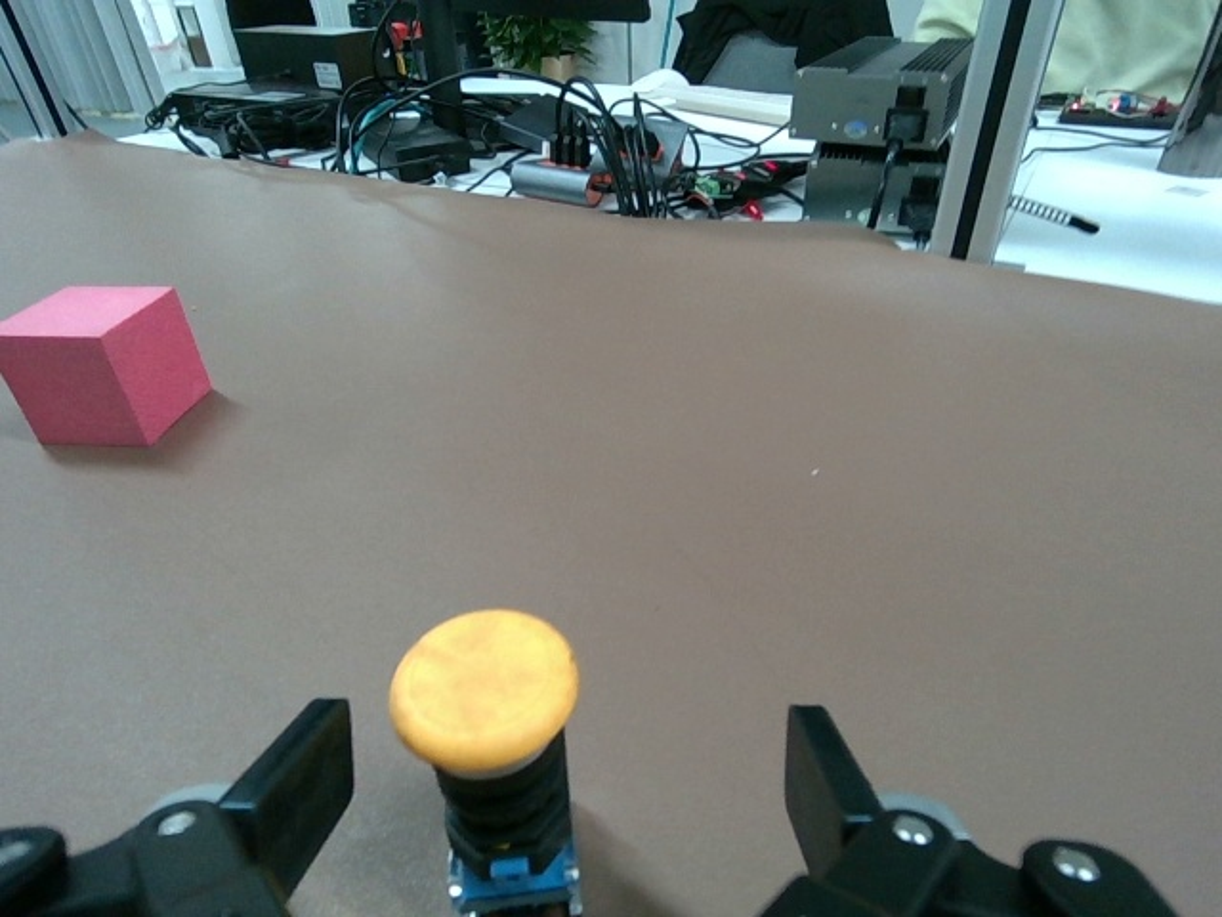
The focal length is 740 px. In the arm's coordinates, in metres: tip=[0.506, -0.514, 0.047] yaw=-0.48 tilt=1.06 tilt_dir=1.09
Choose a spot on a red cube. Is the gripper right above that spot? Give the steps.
Red cube: pixel (100, 362)
Where the gripper would land: (570, 746)
Offset right in the image ≈ -0.221 m
Offset up in the image ≈ 0.204 m
Image right, in the arm's axes = (cos(yaw), sin(yaw)) = (cos(-0.48), sin(-0.48)) = (0.887, -0.462)
Image up, in the arm's axes = (-sin(yaw), cos(yaw)) = (0.462, 0.887)
Move = offset right · image right + offset up · image up = -0.221 · (0.887, -0.462) + 0.204 · (0.462, 0.887) = (-0.102, 0.283) m
Target = tip + move = (0.506, -0.514) + (-0.102, 0.283) = (0.404, -0.231) m
Distance to move = √((-0.102)² + 0.283²) = 0.301 m
Lined up (within 0.02 m)? 0.301 ≥ 0.02, so no
